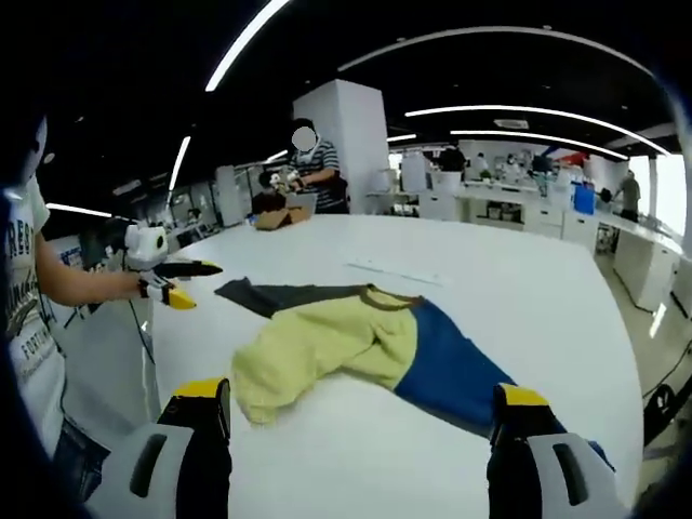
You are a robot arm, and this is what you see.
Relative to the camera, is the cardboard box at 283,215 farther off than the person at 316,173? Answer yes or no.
No.
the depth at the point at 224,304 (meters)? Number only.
0.516
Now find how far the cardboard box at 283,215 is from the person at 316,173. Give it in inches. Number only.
21.9
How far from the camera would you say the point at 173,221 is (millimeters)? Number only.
4202
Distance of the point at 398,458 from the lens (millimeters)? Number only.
166
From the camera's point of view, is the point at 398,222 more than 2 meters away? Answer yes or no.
No.
